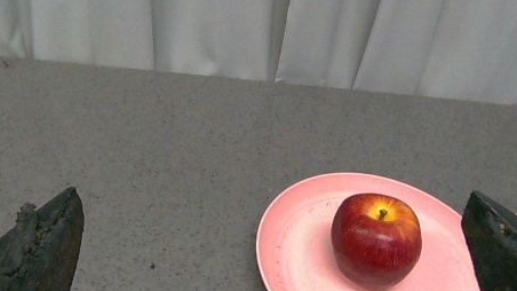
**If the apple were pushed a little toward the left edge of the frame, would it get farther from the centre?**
no

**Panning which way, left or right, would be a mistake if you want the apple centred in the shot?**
left

